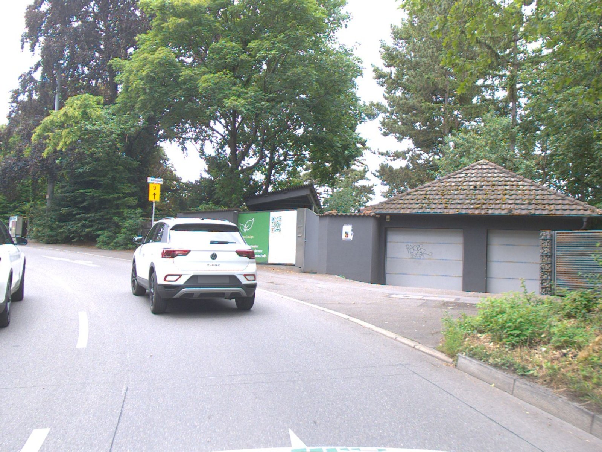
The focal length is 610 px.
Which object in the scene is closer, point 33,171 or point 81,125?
point 81,125

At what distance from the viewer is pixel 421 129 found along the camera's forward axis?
33200mm

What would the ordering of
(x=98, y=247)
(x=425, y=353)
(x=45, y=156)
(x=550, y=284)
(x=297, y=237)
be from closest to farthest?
(x=425, y=353) → (x=550, y=284) → (x=297, y=237) → (x=45, y=156) → (x=98, y=247)

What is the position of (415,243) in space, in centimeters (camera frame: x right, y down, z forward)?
(377, 57, 2006)

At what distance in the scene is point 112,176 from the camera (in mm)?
29662

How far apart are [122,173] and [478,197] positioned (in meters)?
21.5

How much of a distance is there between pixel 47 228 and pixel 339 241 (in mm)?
19469

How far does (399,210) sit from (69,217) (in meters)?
19.5

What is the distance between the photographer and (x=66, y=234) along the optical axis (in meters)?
31.9

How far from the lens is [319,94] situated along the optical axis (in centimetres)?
2511

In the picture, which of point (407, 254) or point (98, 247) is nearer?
point (407, 254)

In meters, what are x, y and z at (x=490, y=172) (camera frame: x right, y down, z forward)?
(6.64, -1.79, 21.16)

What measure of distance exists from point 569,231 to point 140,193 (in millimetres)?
24028

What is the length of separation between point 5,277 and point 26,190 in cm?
3113

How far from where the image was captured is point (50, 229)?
3237cm

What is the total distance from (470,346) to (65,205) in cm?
2895

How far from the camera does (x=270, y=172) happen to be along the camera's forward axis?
3053 centimetres

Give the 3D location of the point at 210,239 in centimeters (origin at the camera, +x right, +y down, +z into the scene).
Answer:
(-143, 21, 958)

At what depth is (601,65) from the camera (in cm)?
1115

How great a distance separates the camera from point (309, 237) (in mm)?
21255

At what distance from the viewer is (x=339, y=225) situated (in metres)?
19.6

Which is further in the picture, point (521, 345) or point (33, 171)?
point (33, 171)

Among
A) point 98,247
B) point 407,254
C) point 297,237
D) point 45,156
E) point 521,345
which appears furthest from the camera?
point 98,247
